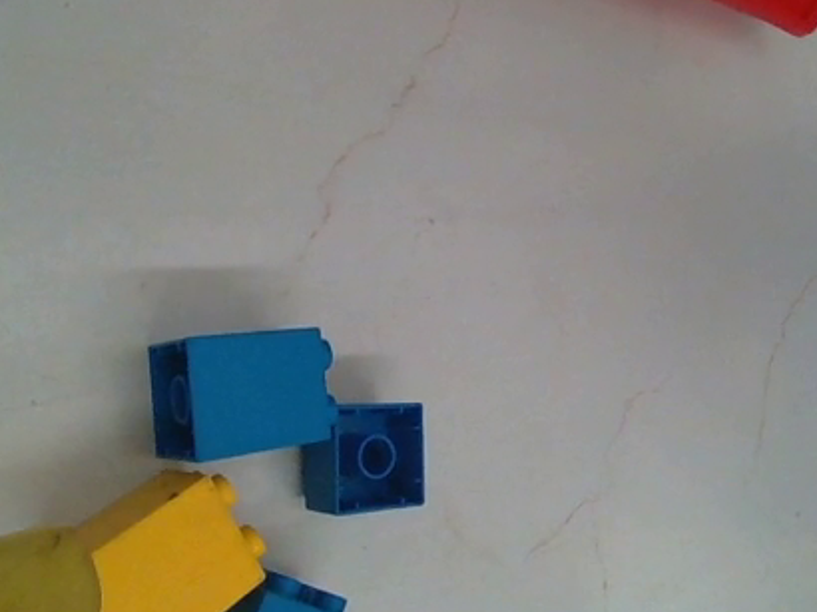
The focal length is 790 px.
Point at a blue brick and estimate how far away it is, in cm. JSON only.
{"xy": [371, 469], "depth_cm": 23.9}
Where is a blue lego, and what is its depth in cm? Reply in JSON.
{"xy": [242, 393], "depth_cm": 20.4}
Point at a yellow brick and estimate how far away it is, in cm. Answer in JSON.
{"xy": [176, 559], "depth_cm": 18.7}
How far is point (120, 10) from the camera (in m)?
0.228
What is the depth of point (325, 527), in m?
0.247
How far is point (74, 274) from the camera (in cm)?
21.1
